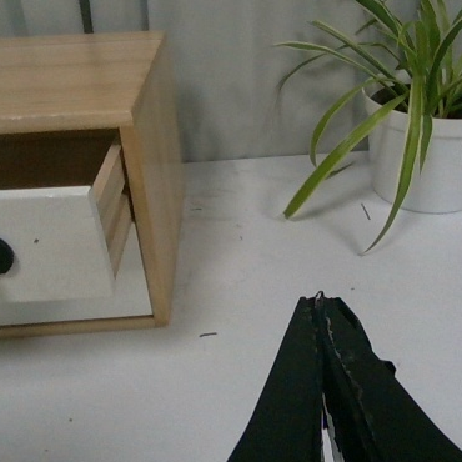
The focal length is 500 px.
Which direction and how far sideways to align the fingertips with the drawer seen at (43, 241)? Roughly is fine.
Left by 13 cm
Give the along-axis distance from the fingertip plane to the drawer seen at (43, 241). Roughly is fine.
16 cm
